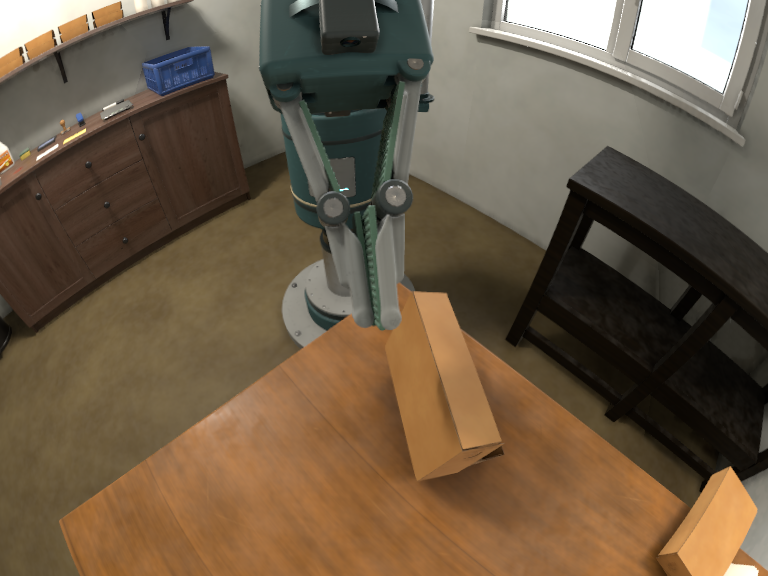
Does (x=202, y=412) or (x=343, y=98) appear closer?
(x=343, y=98)

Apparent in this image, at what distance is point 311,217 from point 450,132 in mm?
1203

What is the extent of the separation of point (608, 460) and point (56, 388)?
1980mm

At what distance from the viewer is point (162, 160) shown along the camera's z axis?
4.719ft

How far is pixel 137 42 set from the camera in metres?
1.24

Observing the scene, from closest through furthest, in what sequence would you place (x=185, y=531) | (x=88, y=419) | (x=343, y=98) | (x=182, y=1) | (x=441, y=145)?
(x=343, y=98), (x=185, y=531), (x=88, y=419), (x=182, y=1), (x=441, y=145)

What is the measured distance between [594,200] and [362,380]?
745mm

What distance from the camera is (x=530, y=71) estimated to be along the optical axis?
49.20 inches

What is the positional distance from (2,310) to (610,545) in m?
2.92

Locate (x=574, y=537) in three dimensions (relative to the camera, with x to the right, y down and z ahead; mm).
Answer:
(213, 279, 280)

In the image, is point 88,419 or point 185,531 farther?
point 88,419

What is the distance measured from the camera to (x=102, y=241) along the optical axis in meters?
1.39

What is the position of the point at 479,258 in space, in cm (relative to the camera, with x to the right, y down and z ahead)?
(47.0, -14.5, 167.4)

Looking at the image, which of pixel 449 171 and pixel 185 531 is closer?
pixel 185 531

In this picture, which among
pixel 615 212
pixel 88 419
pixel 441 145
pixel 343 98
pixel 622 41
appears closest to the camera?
pixel 343 98

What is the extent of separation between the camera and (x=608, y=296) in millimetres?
1092

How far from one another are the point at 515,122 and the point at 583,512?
5.306 feet

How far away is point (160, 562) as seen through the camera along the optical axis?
246 millimetres

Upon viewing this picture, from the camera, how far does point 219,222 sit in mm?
1857

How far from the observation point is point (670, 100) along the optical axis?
833 mm

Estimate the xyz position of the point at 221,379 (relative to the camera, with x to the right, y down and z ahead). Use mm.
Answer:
(-621, 350, 1207)

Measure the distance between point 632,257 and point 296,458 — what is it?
5.380ft

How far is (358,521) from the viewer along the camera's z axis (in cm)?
30.7
